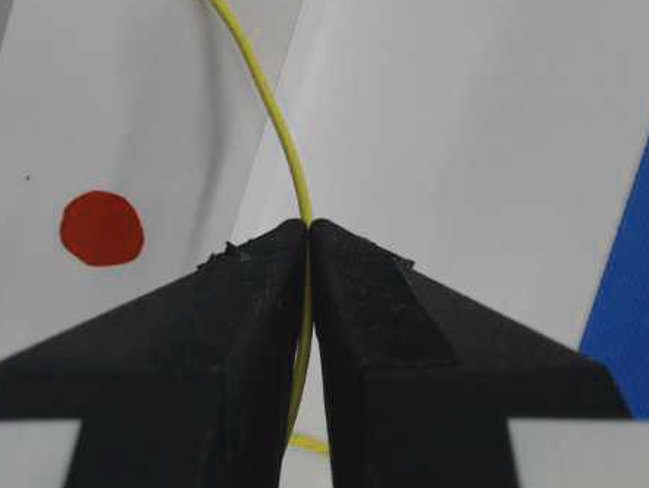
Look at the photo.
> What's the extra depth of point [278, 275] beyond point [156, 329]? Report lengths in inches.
1.3 inches
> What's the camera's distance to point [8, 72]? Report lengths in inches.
7.0 inches
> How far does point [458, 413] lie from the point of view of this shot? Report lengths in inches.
2.9 inches
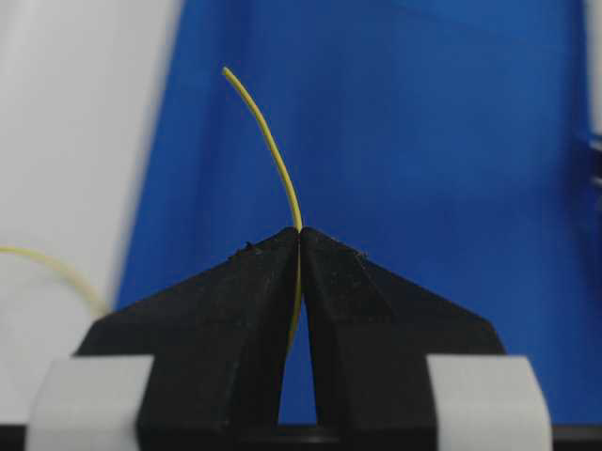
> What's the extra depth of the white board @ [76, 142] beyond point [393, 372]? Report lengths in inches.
9.8 inches
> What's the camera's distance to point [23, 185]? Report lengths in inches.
11.8 inches
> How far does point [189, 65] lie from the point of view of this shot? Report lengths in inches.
14.1 inches
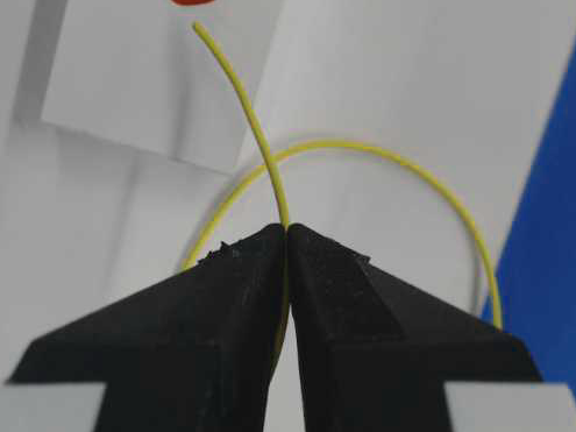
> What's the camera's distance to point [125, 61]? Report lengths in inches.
7.6 inches
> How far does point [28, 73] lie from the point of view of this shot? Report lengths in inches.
8.3 inches
